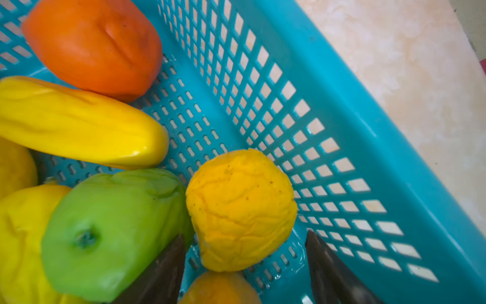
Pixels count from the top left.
**Can you tell whether the yellow fruit near (242,206) is broader than 2 centimeters?**
yes

**What's the range from the camera to the green fruit near (120,216)? Answer in centimetres. A rough figure will do.**
The green fruit near (120,216) sits about 7 centimeters away.

**Farther one, the yellow fruit near (242,206) or the turquoise basket near (255,84)?**
The turquoise basket is further.

**How far from the yellow fruit near (242,206) is the green fruit near (120,216)? Answer in centimetres. A rough figure will do.**
That's roughly 5 centimeters.

